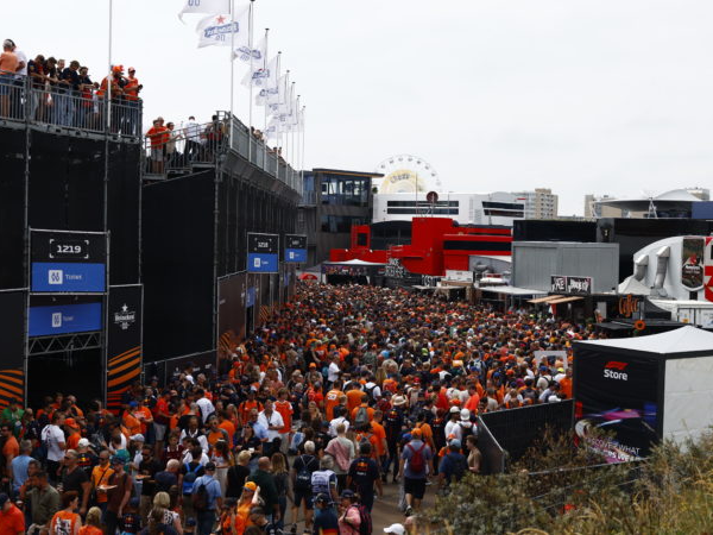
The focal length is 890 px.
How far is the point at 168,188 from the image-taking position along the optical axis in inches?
878

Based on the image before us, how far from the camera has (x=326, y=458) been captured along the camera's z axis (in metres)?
10.8

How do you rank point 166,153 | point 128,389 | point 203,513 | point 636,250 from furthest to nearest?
point 636,250 > point 166,153 > point 128,389 > point 203,513

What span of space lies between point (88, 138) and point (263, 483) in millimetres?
10458

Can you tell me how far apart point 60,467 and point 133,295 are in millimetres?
8057

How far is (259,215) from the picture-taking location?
33.0 metres

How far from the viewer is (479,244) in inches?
2587

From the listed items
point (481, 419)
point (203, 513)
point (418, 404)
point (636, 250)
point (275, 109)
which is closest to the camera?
point (203, 513)

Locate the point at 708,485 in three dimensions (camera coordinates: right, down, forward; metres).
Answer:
(3.15, 1.95, 7.85)

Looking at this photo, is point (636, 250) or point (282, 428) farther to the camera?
point (636, 250)

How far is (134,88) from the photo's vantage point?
776 inches

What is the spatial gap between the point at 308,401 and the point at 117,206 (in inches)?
279

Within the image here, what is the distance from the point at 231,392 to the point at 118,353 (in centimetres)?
490

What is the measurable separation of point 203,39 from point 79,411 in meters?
13.9

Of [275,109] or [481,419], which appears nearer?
[481,419]

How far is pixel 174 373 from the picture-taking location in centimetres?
1937

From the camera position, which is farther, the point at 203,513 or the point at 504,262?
the point at 504,262

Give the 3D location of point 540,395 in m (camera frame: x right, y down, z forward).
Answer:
(3.27, 2.27, 15.72)

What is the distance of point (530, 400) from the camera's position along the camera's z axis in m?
15.3

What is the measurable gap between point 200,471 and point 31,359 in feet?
34.5

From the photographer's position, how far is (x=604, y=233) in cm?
5711

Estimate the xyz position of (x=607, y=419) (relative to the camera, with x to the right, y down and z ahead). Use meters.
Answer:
(3.53, 2.13, 12.39)

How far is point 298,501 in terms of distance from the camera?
11251 millimetres
